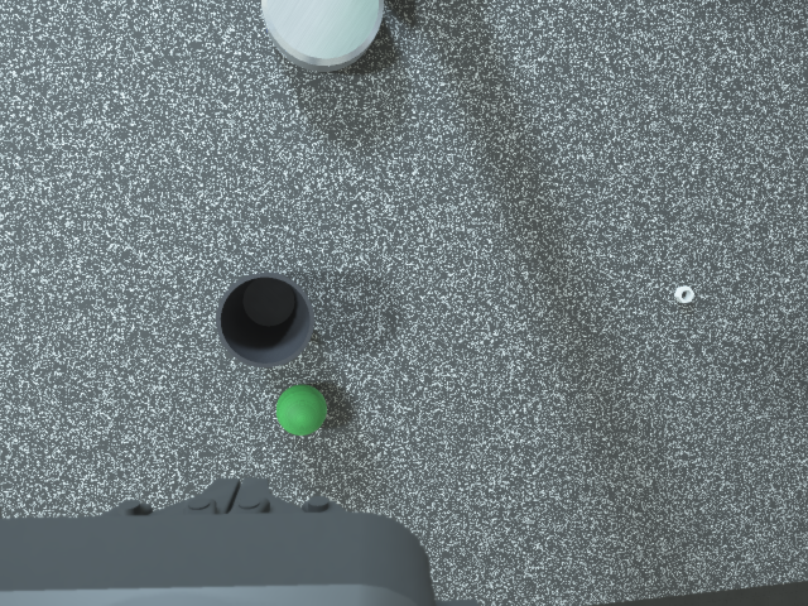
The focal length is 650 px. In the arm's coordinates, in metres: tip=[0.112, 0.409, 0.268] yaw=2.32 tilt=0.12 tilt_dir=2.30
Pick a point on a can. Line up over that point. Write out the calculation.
Can: pixel (322, 30)
Going straight down, the gripper lands at: (274, 288)
Error right in the picture ≈ 0.040 m
Error up in the picture ≈ 0.184 m
Picture right, in the arm's axes = (cos(yaw), sin(yaw)) = (cos(2.32), sin(2.32)) = (-0.681, 0.732)
Picture up, in the arm's axes = (-sin(yaw), cos(yaw)) = (-0.732, -0.681)
Move = error right * picture right + error up * picture up = 0.040 * (-0.681, 0.732) + 0.184 * (-0.732, -0.681) = (-0.162, -0.096) m
New position = tip + move = (0.112, 0.409) + (-0.162, -0.096) = (-0.050, 0.313) m
Length of the move = sqrt((-0.162)^2 + (-0.096)^2) = 0.188 m
Lined up already (within 0.02 m)? 0.188 >= 0.02, so no
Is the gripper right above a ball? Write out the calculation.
Ball: pixel (301, 409)
Going straight down, the gripper lands at: (274, 288)
Error right in the picture ≈ 0.017 m
Error up in the picture ≈ -0.089 m
Picture right, in the arm's axes = (cos(yaw), sin(yaw)) = (cos(2.32), sin(2.32)) = (-0.681, 0.732)
Picture up, in the arm's axes = (-sin(yaw), cos(yaw)) = (-0.732, -0.681)
Move = error right * picture right + error up * picture up = 0.017 * (-0.681, 0.732) + (-0.089) * (-0.732, -0.681) = (0.054, 0.073) m
New position = tip + move = (0.112, 0.409) + (0.054, 0.073) = (0.166, 0.482) m
Length of the move = sqrt(0.054^2 + 0.073^2) = 0.091 m
Lined up (within 0.02 m)? 0.091 >= 0.02, so no
